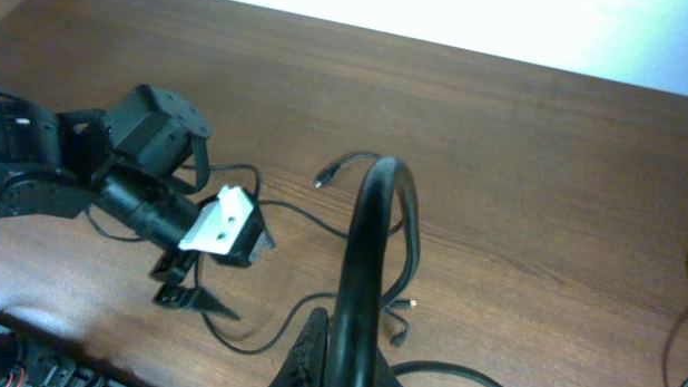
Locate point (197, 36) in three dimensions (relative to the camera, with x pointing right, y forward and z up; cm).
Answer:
(-32.0, 77.8, 34.3)

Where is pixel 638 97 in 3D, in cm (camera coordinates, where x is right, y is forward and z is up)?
(54.1, 66.6, 17.6)

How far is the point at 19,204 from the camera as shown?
0.822ft

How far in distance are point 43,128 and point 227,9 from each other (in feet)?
2.17

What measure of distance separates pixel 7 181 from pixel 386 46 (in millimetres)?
667

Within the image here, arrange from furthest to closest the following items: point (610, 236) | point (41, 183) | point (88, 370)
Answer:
point (610, 236) → point (88, 370) → point (41, 183)

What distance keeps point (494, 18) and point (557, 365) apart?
57.6 cm

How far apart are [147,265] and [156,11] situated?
2.021 ft

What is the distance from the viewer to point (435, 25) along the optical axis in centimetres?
71.2

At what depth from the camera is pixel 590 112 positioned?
0.65 meters

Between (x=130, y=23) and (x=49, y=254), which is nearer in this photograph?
(x=49, y=254)

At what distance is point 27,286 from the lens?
1.744 feet

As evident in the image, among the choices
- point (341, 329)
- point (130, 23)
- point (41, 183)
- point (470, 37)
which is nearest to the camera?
point (341, 329)

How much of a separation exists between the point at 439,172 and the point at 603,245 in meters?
0.26

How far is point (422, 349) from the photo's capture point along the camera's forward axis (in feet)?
1.58

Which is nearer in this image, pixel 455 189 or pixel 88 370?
pixel 88 370

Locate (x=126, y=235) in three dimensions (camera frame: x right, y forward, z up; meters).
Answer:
(-0.346, 0.565, -0.067)

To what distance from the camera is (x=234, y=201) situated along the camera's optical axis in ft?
1.14

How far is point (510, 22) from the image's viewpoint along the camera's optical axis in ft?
2.16

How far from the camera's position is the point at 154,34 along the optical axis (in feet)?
2.58

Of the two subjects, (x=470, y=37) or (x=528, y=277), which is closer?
(x=528, y=277)

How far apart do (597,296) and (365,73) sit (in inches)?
20.97

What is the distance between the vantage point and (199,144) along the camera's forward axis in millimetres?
323
